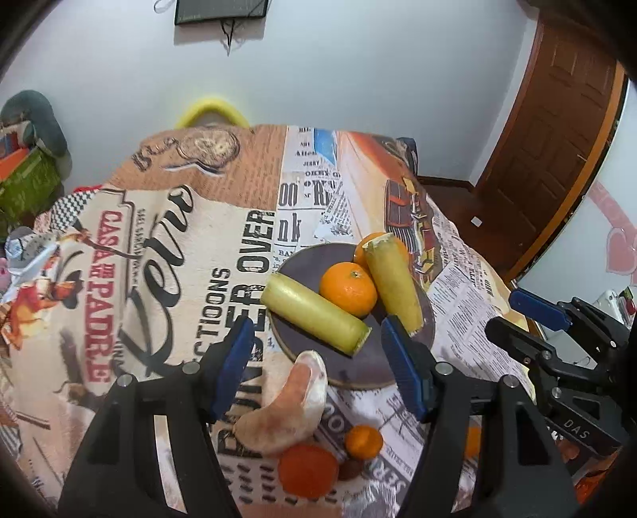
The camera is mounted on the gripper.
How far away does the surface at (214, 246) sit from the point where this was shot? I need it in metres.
0.306 metres.
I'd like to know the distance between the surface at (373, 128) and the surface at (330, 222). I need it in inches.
~48.0 inches
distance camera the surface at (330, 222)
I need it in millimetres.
That's 378 millimetres.
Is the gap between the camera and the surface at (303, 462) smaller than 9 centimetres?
No.
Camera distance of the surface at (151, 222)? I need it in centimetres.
Close to 28.6 centimetres.
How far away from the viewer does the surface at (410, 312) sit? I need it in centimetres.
That's 23.4 centimetres.
